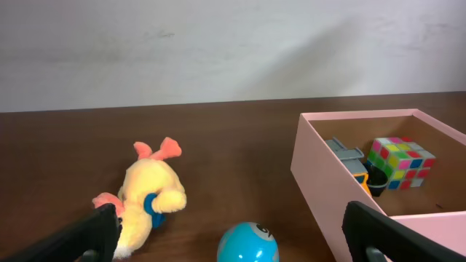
To get the colour cube at 398,156 more centred, should the arm rotate the camera a bit right?

yes

If you counted objects on each side of the photo's vertical midline, which side's count, right or left, would include the box at 426,207?

right

